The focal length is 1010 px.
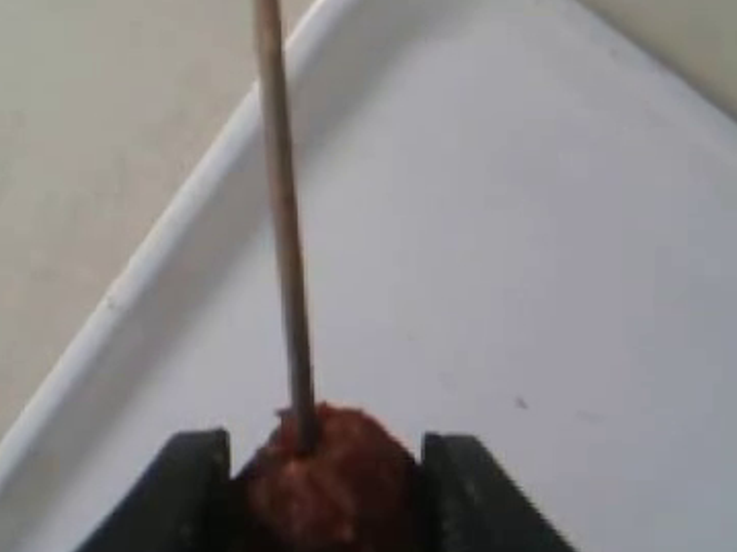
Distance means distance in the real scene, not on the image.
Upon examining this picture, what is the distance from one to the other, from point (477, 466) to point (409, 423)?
0.132 meters

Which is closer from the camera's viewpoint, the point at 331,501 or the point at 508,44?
the point at 331,501

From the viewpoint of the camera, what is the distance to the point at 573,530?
0.240 metres

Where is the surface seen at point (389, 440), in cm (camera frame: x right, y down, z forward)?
(0.2, 1.9, 12.1)

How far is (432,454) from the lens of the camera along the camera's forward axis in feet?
0.358

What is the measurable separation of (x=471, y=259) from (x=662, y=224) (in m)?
0.040

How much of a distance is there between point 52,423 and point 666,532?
14.9 cm

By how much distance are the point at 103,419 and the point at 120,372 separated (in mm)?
15

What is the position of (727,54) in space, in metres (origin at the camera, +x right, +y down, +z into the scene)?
(0.071, -0.044, 0.204)

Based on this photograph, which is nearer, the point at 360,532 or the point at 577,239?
the point at 360,532

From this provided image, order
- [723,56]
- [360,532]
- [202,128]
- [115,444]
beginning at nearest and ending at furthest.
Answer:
[360,532]
[723,56]
[202,128]
[115,444]

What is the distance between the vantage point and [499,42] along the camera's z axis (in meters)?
0.209

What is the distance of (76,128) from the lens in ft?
0.762

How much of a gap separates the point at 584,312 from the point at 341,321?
0.054 meters

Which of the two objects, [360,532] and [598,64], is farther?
[598,64]

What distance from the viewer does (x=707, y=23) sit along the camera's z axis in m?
0.203

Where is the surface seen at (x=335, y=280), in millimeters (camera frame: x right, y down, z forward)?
(-8, 1, 231)

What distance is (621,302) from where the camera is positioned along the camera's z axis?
0.728ft

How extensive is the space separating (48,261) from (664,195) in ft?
0.471

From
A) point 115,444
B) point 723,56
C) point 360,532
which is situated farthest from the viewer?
point 115,444

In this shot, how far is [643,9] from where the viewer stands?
0.669 ft

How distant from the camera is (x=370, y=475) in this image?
0.115m

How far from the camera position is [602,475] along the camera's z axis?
0.234 m
